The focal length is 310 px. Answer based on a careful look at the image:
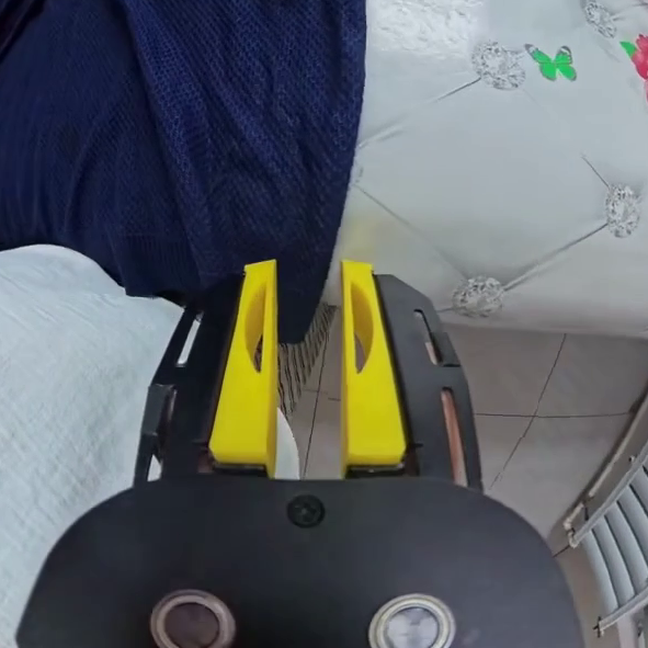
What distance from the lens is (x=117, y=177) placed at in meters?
0.170

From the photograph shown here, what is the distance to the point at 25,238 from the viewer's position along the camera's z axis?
207mm

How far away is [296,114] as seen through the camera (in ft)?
0.472

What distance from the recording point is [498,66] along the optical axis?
0.411ft

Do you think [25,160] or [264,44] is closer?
[264,44]

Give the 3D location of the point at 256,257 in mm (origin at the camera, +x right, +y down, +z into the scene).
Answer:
(-42, -41, 185)

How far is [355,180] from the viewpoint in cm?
15.9

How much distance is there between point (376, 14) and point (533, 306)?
0.682 feet

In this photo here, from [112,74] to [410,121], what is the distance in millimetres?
217

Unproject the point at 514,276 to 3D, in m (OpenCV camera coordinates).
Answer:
(0.120, -0.025, 0.173)

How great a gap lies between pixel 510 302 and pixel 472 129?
0.109 metres

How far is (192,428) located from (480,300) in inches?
7.17

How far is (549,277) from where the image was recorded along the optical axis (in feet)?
0.555

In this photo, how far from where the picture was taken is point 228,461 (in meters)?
0.063

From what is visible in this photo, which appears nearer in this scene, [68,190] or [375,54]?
[375,54]

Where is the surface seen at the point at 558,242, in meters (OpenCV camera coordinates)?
(0.148, -0.043, 0.159)

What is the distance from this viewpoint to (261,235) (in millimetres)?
177

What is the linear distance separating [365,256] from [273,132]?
9.0cm

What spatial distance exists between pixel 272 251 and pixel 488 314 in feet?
0.482

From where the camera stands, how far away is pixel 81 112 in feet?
0.501

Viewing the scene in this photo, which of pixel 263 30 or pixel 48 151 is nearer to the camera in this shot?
pixel 263 30
